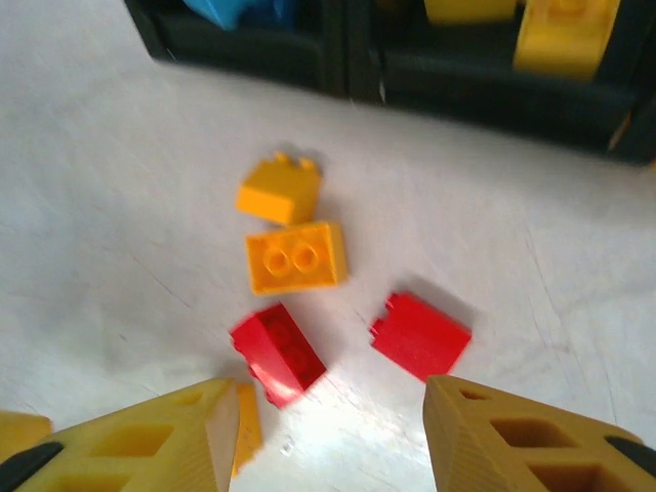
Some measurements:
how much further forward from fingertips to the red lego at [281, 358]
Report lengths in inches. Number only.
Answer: 3.4
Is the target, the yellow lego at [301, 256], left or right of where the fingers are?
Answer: left
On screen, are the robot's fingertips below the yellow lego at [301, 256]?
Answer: Yes
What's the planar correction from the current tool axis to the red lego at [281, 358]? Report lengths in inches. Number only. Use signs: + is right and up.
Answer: -0.9, -2.5
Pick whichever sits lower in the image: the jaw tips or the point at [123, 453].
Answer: The point at [123, 453]
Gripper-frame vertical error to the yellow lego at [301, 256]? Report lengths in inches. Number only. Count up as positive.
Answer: -0.9
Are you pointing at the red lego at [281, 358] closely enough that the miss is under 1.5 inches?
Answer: No
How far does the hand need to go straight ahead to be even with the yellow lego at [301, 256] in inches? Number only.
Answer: 4.5
